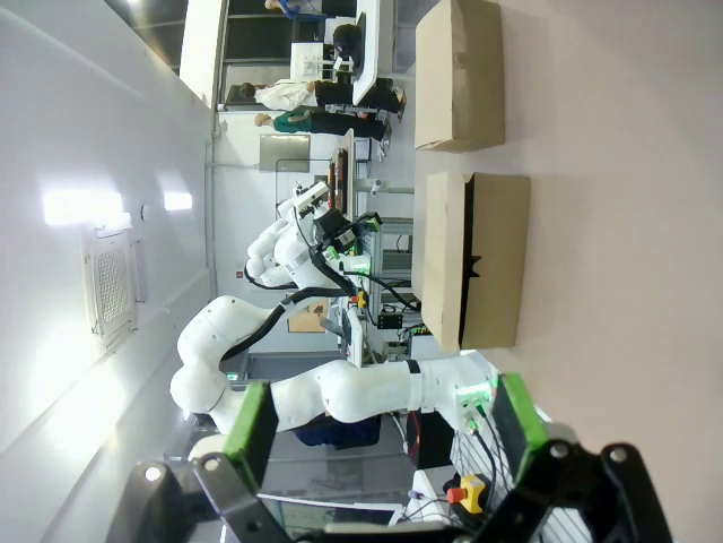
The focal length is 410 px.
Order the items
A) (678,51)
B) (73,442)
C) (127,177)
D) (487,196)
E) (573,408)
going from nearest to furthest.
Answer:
(678,51) < (573,408) < (487,196) < (73,442) < (127,177)

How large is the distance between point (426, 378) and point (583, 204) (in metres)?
0.575

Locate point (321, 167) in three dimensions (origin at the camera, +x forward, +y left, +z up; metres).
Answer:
(5.845, 0.602, 1.650)

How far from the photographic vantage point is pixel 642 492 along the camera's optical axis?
0.233 feet

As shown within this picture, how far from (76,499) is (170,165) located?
3.377 metres

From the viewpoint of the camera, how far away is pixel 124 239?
2.836 meters

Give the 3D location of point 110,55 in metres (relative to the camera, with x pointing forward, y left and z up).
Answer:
(2.272, 1.865, 1.652)

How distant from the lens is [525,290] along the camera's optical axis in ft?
1.724

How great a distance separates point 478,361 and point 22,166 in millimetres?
2225

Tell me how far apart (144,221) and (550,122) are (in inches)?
141.45

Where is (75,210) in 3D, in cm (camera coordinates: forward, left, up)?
(209.0, 181.1, 43.1)

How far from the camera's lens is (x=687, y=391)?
252mm

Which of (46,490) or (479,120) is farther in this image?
(46,490)

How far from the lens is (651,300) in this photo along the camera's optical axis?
0.992ft

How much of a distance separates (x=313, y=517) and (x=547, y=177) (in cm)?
89.2

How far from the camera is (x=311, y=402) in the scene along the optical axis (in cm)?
83.7

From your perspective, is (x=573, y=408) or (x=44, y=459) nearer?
(x=573, y=408)

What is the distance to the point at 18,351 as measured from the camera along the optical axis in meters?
1.488

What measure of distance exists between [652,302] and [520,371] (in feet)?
0.857

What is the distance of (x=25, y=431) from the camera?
1.435 metres

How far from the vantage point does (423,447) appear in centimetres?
225.8

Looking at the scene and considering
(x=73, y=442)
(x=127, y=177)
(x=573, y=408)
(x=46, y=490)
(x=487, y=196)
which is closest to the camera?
(x=573, y=408)

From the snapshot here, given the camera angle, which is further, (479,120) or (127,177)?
(127,177)
